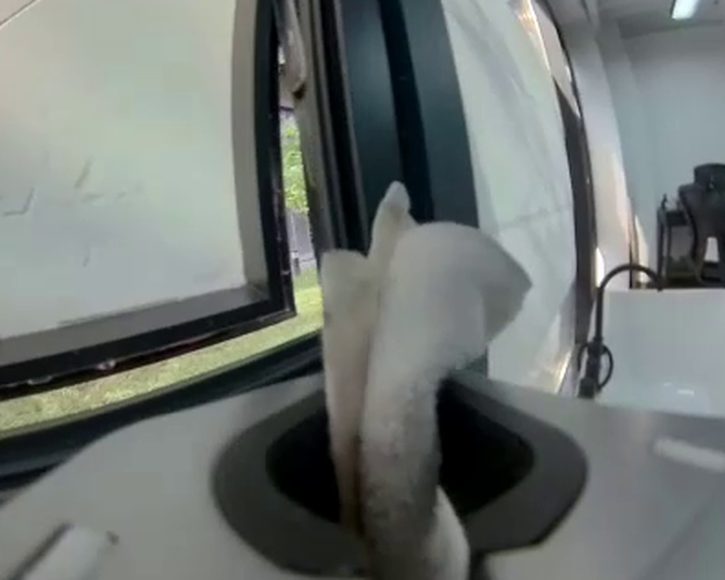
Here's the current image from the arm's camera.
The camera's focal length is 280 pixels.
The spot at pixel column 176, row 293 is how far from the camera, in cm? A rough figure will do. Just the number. 18
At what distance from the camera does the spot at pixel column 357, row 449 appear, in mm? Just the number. 77
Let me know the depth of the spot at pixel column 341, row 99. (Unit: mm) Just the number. 104
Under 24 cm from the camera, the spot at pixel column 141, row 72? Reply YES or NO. YES
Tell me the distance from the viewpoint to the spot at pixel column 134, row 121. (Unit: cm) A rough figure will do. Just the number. 13
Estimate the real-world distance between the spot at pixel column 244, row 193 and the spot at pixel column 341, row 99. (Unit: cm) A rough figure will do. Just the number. 11
